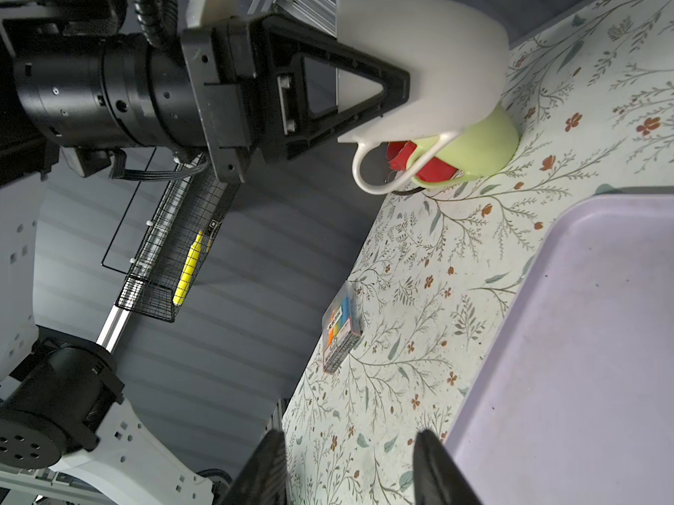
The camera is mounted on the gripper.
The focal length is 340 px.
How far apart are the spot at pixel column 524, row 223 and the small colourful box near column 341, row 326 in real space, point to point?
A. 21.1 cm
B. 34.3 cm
B
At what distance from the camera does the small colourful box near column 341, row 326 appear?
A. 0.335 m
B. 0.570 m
B
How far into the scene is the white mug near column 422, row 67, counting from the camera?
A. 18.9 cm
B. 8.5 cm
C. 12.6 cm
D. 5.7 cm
A
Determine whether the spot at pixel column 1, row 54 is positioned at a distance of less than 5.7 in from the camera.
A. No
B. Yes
A
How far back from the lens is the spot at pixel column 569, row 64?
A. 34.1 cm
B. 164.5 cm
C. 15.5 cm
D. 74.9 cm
A
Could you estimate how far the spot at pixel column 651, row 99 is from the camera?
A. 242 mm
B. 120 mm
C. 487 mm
A
